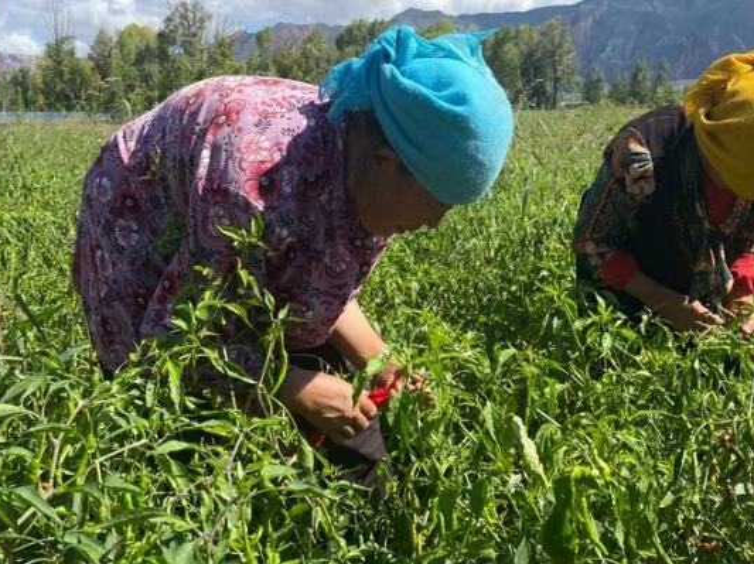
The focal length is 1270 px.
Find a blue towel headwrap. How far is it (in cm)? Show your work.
Position in the image: (430, 108)
Edge pixels: (365, 51), (500, 170)
Size in the image = √((500 − 365)² + (170 − 51)²) = 180 px
Physical size ≈ 25.1 cm
Depth = focal length × physical size ÷ size in the image = 1270 × 25.1 ÷ 180 = 177.1 cm
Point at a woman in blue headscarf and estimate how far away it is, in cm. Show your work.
Position in the image: (302, 201)
Edge pixels: (89, 320), (497, 86)
Size in the image = √((497 − 89)² + (320 − 86)²) = 470 px
Physical size ≈ 69.4 cm
Depth = focal length × physical size ÷ size in the image = 1270 × 69.4 ÷ 470 = 187.5 cm
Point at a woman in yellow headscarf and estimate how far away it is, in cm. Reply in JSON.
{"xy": [698, 192], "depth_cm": 242.6}
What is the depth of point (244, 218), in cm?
181.3
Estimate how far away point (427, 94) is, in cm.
173.7
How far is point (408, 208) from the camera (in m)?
1.852
